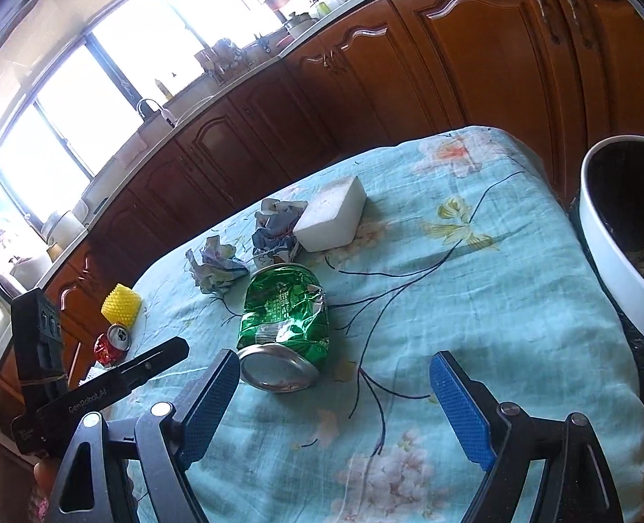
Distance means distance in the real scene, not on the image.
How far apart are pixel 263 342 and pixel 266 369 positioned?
0.052ft

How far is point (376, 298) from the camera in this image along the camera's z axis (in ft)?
0.569

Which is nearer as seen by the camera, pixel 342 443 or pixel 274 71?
pixel 342 443

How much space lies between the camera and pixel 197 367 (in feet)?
0.756

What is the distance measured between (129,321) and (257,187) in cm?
117.3

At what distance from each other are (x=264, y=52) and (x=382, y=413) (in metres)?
1.865

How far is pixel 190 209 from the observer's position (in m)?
1.355

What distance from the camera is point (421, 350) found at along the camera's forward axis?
0.436 ft

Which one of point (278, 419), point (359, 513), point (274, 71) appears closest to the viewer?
point (359, 513)

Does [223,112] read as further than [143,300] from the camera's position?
Yes

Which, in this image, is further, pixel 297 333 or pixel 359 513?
pixel 297 333

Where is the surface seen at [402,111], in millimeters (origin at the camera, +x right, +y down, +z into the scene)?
(275, -528, 830)

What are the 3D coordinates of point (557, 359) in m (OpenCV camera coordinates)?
(0.107, 0.043, 0.084)

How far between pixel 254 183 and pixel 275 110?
0.418 metres

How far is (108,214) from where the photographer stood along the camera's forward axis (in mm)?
1168

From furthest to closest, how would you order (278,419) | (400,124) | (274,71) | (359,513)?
(274,71) → (400,124) → (278,419) → (359,513)

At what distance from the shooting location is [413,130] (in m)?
0.867

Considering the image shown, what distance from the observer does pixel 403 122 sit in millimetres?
878

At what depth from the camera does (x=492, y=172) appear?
186mm

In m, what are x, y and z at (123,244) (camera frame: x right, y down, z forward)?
(-1.135, -0.115, 1.273)

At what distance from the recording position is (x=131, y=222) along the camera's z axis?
4.068ft

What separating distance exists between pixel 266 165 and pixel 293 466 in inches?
58.32

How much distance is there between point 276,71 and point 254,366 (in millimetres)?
1491
